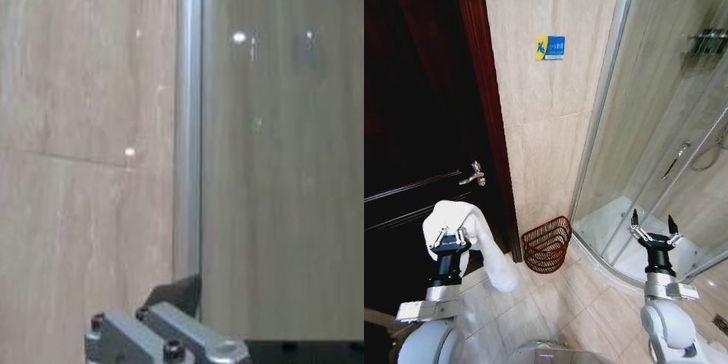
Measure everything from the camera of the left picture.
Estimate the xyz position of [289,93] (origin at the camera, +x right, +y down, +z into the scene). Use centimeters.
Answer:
(15.0, -9.4, 63.2)

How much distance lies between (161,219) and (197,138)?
11.6cm

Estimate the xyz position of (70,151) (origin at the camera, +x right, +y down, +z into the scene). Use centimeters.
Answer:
(-15.4, -3.5, 72.0)

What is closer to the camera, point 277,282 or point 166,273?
point 277,282

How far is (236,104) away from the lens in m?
0.74

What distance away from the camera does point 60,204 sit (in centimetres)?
70.5

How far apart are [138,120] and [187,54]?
0.13 meters

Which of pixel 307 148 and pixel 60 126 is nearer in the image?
pixel 307 148

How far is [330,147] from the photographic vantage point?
549 mm

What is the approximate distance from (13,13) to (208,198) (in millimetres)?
344

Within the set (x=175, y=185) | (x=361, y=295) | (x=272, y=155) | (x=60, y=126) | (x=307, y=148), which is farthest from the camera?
(x=175, y=185)

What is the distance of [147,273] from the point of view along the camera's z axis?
753mm

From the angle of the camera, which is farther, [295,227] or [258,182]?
[258,182]

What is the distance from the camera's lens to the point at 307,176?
1.896 feet

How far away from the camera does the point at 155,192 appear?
778 millimetres

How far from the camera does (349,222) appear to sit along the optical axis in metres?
0.51

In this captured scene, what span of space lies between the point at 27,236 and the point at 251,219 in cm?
29.8

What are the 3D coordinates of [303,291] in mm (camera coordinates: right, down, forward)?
(151, 103, 565)

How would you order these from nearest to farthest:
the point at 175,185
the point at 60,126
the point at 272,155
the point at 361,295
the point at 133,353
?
the point at 133,353 → the point at 361,295 → the point at 272,155 → the point at 60,126 → the point at 175,185

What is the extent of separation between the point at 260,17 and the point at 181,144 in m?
0.21

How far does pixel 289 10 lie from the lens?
0.66m

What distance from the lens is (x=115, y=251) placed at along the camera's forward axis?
735mm

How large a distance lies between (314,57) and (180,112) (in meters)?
0.28
